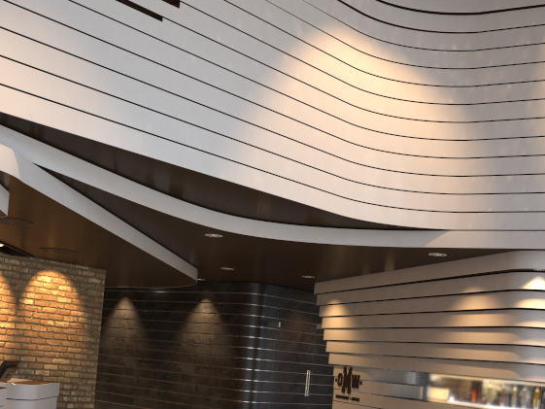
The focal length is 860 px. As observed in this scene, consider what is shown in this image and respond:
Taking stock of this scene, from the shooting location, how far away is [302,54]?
8.05 m

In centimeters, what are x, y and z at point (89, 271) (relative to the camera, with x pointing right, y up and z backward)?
(-262, -95, -1220)

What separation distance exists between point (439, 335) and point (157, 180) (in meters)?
4.30

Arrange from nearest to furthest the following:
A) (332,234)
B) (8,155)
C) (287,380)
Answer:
(8,155), (332,234), (287,380)

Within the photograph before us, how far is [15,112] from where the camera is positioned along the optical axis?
5.75m

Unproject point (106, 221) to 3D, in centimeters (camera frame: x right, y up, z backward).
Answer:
(-156, -15, -807)

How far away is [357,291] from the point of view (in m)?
12.0

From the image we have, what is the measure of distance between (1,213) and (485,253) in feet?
16.0

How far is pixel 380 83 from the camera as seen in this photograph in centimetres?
884

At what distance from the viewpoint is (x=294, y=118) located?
312 inches

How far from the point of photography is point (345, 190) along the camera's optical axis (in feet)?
27.7

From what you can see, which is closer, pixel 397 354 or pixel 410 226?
pixel 410 226

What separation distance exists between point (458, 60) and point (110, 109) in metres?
4.08

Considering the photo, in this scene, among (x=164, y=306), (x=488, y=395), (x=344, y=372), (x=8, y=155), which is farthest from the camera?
(x=164, y=306)

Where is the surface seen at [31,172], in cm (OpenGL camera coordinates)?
(-173, 23, -620)

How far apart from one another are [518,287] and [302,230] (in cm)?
226

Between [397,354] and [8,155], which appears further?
[397,354]

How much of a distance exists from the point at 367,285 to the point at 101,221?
480 cm

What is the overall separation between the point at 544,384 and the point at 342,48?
409 centimetres

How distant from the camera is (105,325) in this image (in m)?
16.5

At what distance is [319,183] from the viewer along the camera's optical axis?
8.15 meters

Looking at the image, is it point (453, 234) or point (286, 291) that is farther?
point (286, 291)

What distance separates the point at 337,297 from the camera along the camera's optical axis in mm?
12678
